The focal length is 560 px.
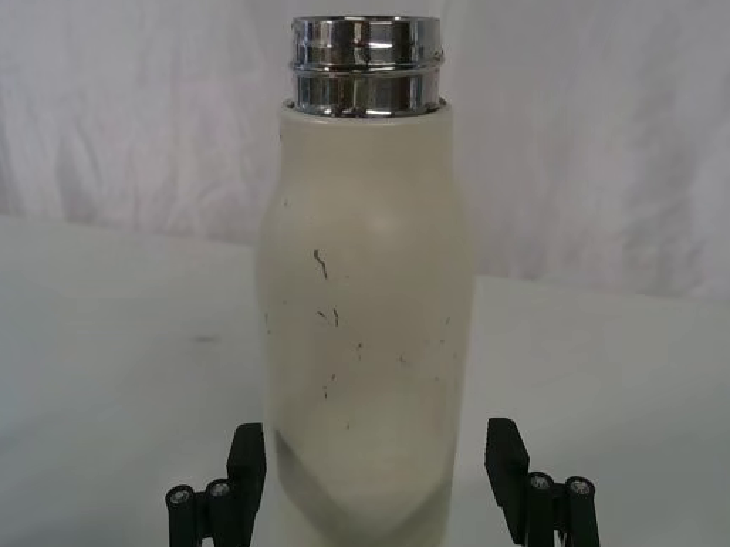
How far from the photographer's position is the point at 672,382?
1.214 ft

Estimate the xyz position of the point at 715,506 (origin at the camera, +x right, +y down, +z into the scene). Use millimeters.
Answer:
(174, 116, 282)

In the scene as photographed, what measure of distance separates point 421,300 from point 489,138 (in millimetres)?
404

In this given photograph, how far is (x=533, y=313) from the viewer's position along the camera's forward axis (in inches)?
17.75

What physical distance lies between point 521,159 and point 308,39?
41.4 cm

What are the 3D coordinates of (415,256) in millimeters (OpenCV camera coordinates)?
(13, -4, 142)

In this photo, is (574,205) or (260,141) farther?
(260,141)

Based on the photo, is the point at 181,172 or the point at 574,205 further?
the point at 181,172

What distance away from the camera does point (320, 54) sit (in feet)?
0.446

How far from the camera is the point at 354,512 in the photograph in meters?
0.175

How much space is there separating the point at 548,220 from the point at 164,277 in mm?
362

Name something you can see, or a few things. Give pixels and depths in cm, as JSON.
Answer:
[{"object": "thermos", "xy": [364, 336], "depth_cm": 14.4}]

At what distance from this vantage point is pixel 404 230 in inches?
5.48

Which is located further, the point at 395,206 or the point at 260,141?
the point at 260,141

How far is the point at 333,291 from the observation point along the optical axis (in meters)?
0.140

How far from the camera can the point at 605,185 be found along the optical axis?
509mm

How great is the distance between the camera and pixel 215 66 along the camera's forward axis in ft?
1.816

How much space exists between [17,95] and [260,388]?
515 millimetres
